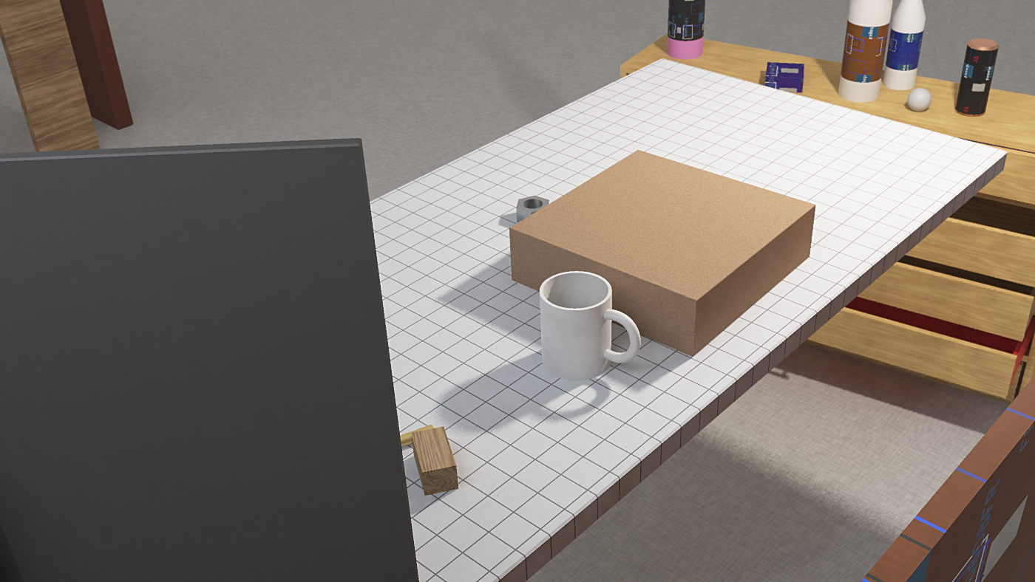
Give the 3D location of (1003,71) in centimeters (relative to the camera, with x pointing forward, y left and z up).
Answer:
(361.4, -160.3, 72.5)

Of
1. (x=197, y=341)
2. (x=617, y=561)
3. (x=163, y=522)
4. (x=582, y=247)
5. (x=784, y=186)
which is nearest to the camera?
(x=197, y=341)

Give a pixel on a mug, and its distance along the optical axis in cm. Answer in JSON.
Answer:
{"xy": [581, 329], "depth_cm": 104.3}

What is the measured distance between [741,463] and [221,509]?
156.5cm

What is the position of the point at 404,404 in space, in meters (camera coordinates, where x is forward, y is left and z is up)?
(1.057, 0.109, -0.109)

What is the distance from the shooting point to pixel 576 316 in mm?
1035

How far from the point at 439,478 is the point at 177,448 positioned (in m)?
0.354

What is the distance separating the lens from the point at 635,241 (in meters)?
1.162

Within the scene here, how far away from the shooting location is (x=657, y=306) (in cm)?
110.1

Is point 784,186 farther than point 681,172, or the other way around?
point 784,186

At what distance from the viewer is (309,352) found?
1.918 ft

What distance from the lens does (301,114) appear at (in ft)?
11.654

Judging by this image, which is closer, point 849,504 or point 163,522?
point 163,522

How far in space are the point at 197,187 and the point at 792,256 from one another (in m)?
0.823

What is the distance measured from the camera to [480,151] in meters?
1.520

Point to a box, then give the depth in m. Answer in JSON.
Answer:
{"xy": [668, 245], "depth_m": 1.153}

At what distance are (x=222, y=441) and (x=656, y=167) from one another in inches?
31.49

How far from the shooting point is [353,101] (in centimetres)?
362.7

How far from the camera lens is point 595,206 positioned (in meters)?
1.231
